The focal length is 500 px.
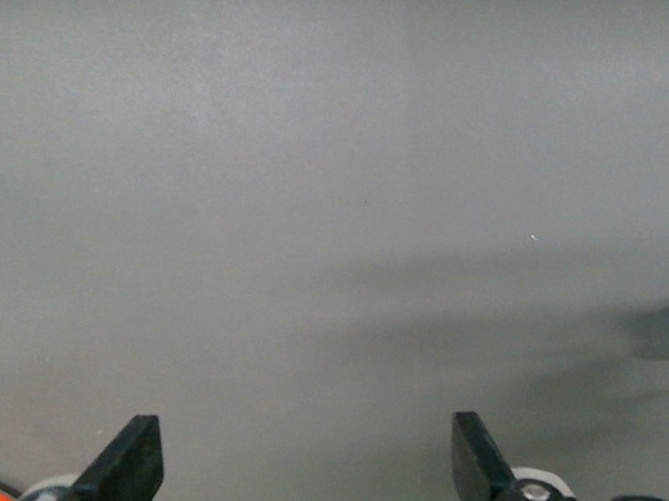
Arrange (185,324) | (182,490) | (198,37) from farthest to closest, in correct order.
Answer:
(182,490)
(185,324)
(198,37)

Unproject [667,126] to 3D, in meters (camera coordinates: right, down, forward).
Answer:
(0.356, -0.133, 0.527)

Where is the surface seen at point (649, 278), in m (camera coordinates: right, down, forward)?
(0.359, 0.032, 0.561)

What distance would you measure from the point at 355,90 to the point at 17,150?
35.4 cm

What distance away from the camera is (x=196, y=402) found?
57.5cm

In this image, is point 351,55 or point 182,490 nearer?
point 351,55

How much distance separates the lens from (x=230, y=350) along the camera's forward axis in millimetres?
564

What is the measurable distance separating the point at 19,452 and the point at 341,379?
1.279ft

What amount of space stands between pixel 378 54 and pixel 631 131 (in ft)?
0.926

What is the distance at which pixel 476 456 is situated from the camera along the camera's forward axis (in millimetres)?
122

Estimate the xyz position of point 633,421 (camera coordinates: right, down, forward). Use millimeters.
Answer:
(364, 209, 596)

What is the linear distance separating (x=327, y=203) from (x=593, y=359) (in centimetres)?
36.2

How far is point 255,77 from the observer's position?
1.663 feet

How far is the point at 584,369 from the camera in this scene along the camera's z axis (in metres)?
0.580

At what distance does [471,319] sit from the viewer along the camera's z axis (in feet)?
1.849

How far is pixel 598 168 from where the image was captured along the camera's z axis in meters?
0.534

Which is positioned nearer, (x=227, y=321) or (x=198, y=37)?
(x=198, y=37)

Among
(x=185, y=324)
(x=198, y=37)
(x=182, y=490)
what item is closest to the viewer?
(x=198, y=37)

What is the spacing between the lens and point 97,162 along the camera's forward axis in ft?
1.704

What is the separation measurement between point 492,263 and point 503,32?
0.791ft

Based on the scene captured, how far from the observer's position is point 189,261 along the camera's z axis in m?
0.542

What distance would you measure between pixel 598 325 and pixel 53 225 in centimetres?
61.8

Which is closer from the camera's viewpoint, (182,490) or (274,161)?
(274,161)
